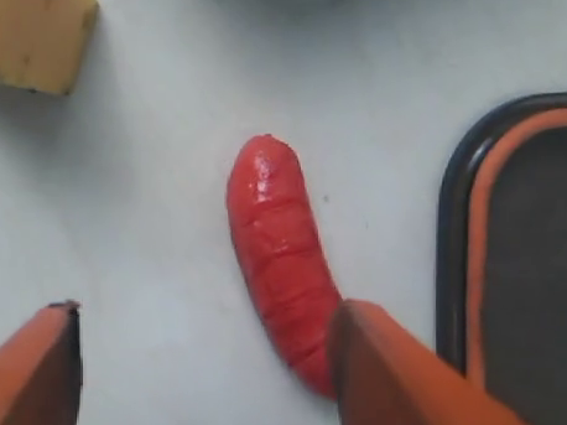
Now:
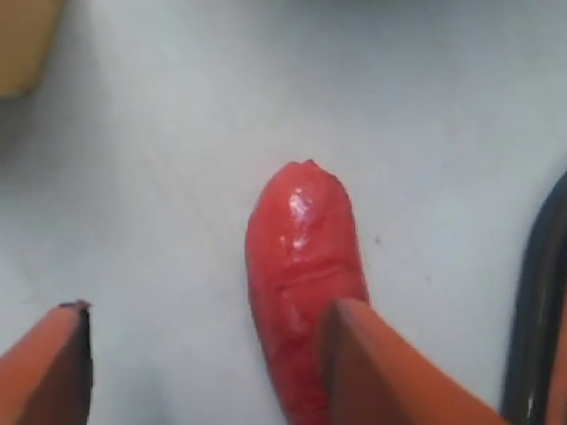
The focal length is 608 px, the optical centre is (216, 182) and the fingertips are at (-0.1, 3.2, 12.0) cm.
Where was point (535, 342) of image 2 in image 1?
[452, 273]
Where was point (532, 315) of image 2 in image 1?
[449, 250]
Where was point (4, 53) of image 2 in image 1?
[54, 61]
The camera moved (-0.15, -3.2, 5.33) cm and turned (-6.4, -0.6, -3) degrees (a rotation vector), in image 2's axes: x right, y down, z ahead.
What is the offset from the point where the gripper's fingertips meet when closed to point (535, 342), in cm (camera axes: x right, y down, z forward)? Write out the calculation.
Match in image 1: (452, 273)
Lens distortion: small
With the camera's turn undone = (452, 273) rotated by (6.4, 0.6, 3) degrees = (453, 217)
Parallax in y = 217 - 342 = -125 px
Pixels from centre = 217 - 182 = 35 px
Depth = (focal length · move down - pixels from centre · move ahead) / parallax = (608 · (-3.2) - 35 · 5.33) / (-125) = (-1945.6 - 186.55) / (-125) = -2132.15 / (-125) = 17.1 cm
Right of the camera = (x - centre x) · depth / focal length = (535 - 216) · 17.1 / 608 = 9.0 cm
Down from the camera = (y - centre y) · depth / focal length = (342 - 182) · 17.1 / 608 = 4.5 cm
Offset = (right, down, depth) - fingertips = (9.0, 4.5, 17.1) - (-0.1, 3.2, 12.0) = (9.1, 1.3, 5.1) cm
Between the fingers? no
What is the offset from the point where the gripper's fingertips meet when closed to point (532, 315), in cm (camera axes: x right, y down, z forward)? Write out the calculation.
Match in image 1: (449, 250)
Lens distortion: small
With the camera's turn undone = (449, 250) rotated by (6.4, 0.6, 3) degrees = (452, 194)
Parallax in y = 194 - 315 = -121 px
Pixels from centre = 194 - 182 = 12 px
Depth = (focal length · move down - pixels from centre · move ahead) / parallax = (608 · (-3.2) - 12 · 5.33) / (-121) = (-1945.6 - 63.96) / (-121) = -2009.56 / (-121) = 16.6 cm
Right of the camera = (x - centre x) · depth / focal length = (532 - 216) · 16.6 / 608 = 8.6 cm
Down from the camera = (y - centre y) · depth / focal length = (315 - 182) · 16.6 / 608 = 3.6 cm
Offset = (right, down, depth) - fingertips = (8.6, 3.6, 16.6) - (-0.1, 3.2, 12.0) = (8.7, 0.4, 4.6) cm
Between the fingers? no
